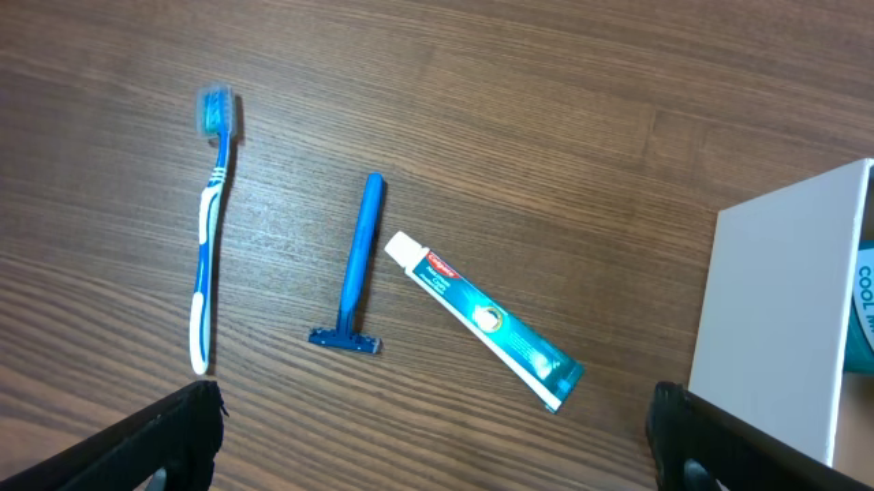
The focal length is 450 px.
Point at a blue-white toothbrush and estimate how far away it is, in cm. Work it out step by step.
Pixel: (216, 123)
Endpoints: (208, 366), (217, 85)
Size in the image = √((217 − 208)² + (366 − 85)²) = 281 px
Physical size ≈ 18.3 cm
Depth = focal length × physical size / size in the image = 450 × 18.3 / 281 = 29.3 cm
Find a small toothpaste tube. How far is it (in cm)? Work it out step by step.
Pixel: (544, 367)
Endpoints: (401, 232), (570, 391)
Size in the image = √((570 − 401)² + (391 − 232)²) = 232 px
Physical size ≈ 14.2 cm
Depth = focal length × physical size / size in the image = 450 × 14.2 / 232 = 27.5 cm
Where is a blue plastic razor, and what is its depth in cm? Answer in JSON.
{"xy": [335, 338], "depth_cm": 26.7}
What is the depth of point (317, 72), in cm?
30.9
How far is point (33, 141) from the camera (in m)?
0.295
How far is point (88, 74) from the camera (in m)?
0.305
